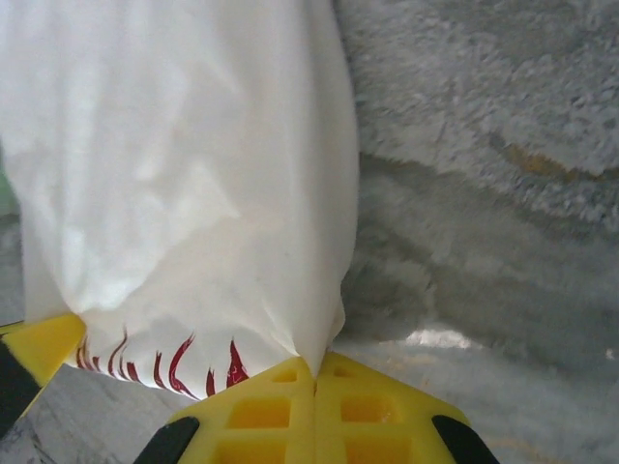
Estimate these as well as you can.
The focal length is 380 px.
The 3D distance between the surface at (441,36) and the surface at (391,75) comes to 0.013 m.
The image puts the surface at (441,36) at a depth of 0.078 m.
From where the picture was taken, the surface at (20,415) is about 0.202 m away.
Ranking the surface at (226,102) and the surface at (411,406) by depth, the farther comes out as the surface at (226,102).
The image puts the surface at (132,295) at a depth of 0.187 m.
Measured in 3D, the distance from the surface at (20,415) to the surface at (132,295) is 0.097 m.
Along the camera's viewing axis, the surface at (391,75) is 0.087 m out.
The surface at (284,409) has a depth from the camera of 0.071 m.
